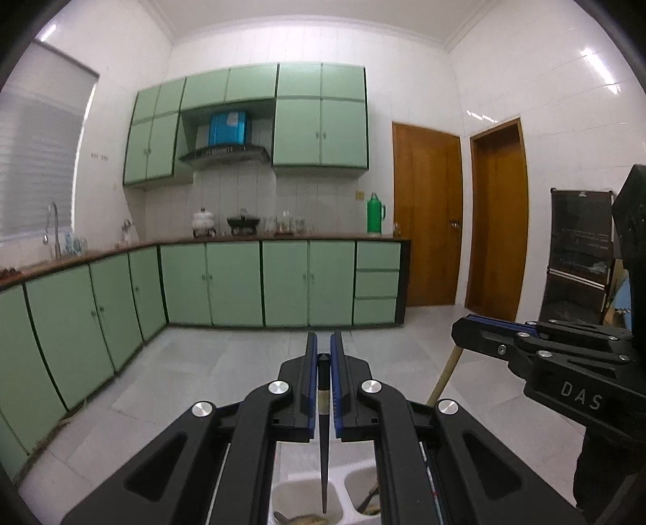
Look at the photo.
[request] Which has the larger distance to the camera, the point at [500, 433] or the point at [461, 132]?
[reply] The point at [461, 132].
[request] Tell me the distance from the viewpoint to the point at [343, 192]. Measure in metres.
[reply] 2.34 m.
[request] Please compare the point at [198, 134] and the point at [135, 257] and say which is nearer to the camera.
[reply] The point at [135, 257].
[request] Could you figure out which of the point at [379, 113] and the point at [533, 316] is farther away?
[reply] The point at [379, 113].
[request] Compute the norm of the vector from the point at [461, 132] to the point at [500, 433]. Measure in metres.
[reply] 2.99 m.
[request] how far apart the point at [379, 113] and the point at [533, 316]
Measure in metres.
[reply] 2.46 m.
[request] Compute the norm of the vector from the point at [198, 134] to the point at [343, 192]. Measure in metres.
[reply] 1.68 m.
